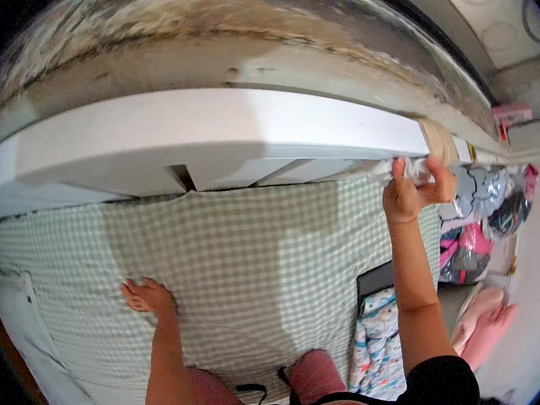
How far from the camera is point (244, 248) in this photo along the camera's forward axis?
0.51 meters

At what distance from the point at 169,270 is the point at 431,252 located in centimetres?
103.6

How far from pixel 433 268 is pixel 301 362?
741 millimetres

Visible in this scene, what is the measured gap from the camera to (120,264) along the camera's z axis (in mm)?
416

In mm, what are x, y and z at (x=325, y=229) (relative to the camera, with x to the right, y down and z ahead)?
(155, 77, 569)

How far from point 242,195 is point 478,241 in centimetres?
119.6

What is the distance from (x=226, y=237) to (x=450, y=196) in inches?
18.11

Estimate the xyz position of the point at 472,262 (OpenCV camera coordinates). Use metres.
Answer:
(1.091, 0.335, 0.689)

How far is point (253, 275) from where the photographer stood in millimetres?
509

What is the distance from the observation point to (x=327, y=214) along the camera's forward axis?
564mm

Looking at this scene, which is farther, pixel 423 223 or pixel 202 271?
pixel 423 223

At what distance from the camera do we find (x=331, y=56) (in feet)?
0.38

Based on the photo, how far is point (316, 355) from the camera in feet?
1.86

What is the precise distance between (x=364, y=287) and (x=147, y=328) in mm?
682

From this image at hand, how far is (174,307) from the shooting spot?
468 mm

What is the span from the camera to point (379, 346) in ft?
1.68

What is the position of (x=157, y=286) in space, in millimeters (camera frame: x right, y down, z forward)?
(-299, 219, 460)

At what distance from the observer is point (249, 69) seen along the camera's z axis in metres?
0.13

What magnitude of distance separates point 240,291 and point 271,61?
20.01 inches
